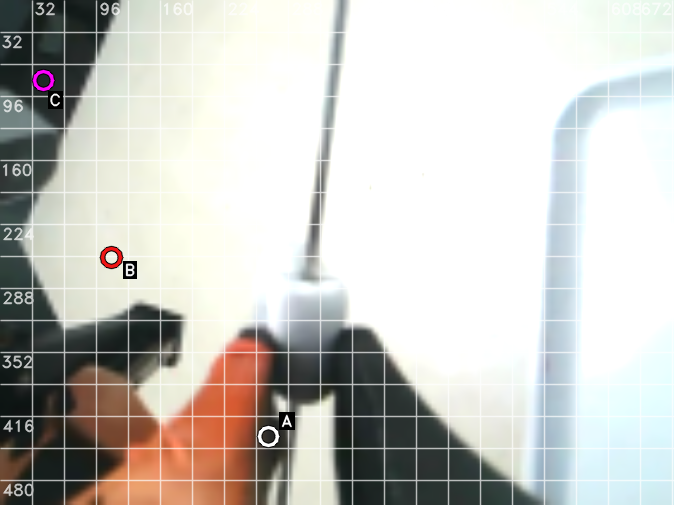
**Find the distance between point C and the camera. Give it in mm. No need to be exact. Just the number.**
1652

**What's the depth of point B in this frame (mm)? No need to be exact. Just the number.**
648

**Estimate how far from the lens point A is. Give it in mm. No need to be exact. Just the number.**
103

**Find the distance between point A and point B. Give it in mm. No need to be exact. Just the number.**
588

